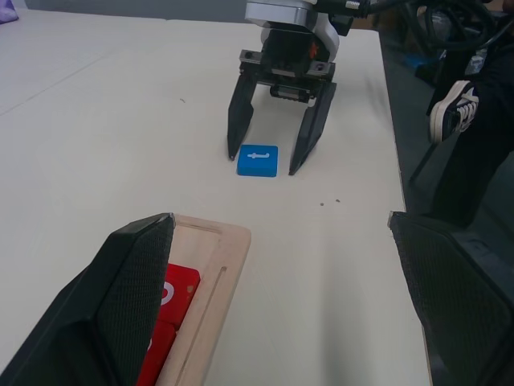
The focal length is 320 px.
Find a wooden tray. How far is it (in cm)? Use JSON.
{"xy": [210, 247], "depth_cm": 18.9}
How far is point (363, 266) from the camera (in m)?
0.183
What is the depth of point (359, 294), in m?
0.170
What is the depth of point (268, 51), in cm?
24.3
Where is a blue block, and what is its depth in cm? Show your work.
Position in the image: (258, 161)
Opposite edges: (239, 159), (277, 161)
Apparent size = √((277 - 239)² + (161 - 159)²) = 38 px
Physical size ≈ 3.0 cm
Distance = focal length · physical size / apparent size = 320 · 3.0 / 38 = 25.3 cm
